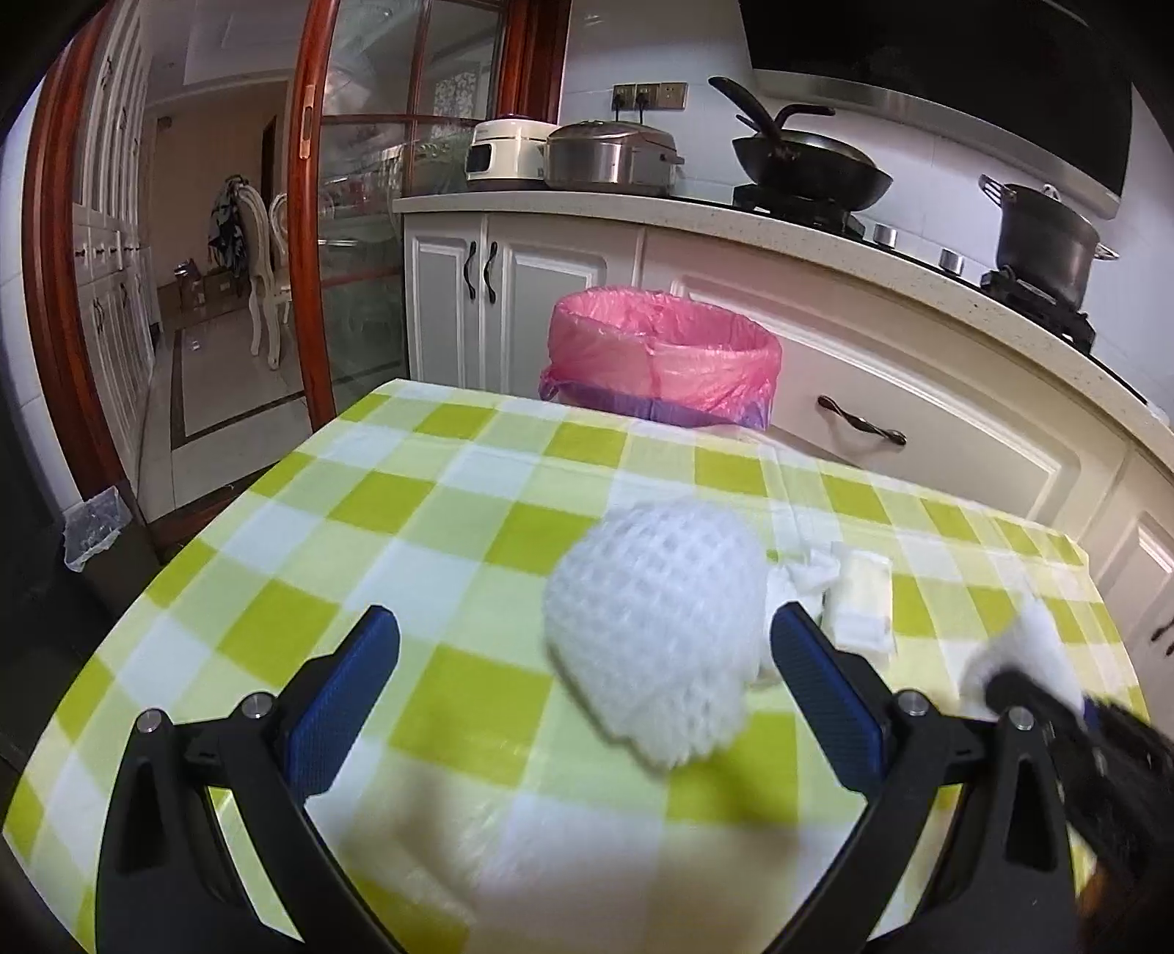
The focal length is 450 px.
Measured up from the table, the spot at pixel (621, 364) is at 4.3 cm.
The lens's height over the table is 17.7 cm.
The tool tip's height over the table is 7.4 cm.
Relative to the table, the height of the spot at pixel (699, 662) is 6.2 cm.
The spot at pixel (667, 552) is 7.9 cm above the table.
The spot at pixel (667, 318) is 4.2 cm above the table.
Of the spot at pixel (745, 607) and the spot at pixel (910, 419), the spot at pixel (745, 607) is higher.
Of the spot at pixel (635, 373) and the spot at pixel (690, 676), the spot at pixel (690, 676) is higher.
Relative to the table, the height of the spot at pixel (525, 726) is 0.0 cm.
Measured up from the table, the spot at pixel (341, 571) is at 0.0 cm.
